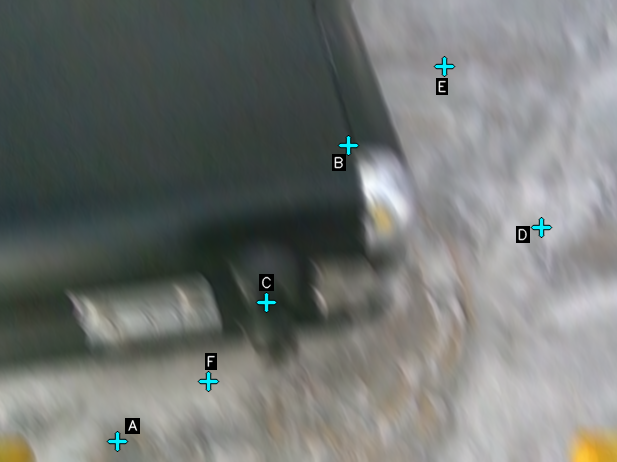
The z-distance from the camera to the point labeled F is 16.0 cm.
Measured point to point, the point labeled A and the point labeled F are 3.0 cm apart.
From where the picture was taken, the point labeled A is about 15.0 cm away.
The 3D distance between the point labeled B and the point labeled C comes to 4.0 cm.
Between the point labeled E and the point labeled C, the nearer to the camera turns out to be the point labeled C.
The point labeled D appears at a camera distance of 19.5 cm.
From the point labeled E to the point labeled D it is 9.0 cm.
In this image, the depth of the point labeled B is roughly 12.5 cm.
